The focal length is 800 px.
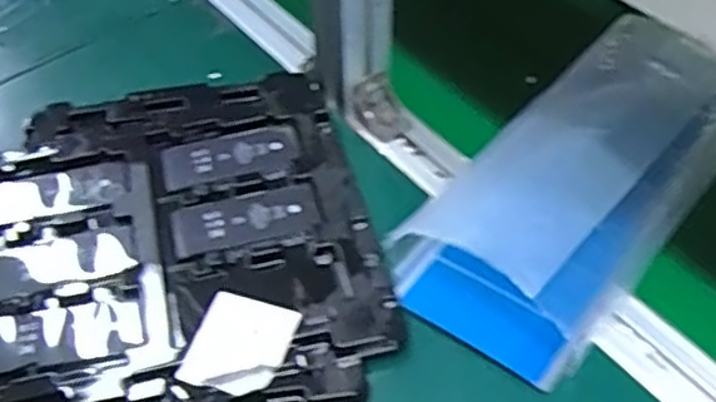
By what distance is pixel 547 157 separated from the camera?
48.7cm

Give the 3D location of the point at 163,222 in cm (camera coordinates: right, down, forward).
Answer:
(-12.6, 1.4, 50.5)

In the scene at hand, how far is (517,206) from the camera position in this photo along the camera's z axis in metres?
0.463

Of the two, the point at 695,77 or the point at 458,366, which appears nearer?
the point at 458,366

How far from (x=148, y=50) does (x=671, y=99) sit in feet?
1.278

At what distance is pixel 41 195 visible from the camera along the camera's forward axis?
517 mm

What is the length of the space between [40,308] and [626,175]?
350 mm

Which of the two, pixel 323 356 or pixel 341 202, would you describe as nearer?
pixel 323 356

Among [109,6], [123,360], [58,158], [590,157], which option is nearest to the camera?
[123,360]

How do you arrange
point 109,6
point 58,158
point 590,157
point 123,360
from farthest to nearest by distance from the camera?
point 109,6 > point 58,158 > point 590,157 > point 123,360

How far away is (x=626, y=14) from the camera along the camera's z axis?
0.601 metres

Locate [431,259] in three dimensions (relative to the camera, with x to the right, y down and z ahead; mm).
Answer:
(44, 36, 494)

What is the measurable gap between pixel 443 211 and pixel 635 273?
0.115m

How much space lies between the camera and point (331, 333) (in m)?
0.448

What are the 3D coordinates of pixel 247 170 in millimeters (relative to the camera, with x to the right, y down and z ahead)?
(-74, -20, 531)

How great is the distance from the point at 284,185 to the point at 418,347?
5.47 inches

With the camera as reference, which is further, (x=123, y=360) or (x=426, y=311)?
(x=426, y=311)

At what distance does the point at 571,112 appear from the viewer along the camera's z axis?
0.517m

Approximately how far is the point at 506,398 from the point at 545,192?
118 millimetres

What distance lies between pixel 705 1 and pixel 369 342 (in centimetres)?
24.0

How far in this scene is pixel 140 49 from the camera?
0.642m

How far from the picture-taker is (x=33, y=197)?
0.515 metres

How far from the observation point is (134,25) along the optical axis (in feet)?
2.157
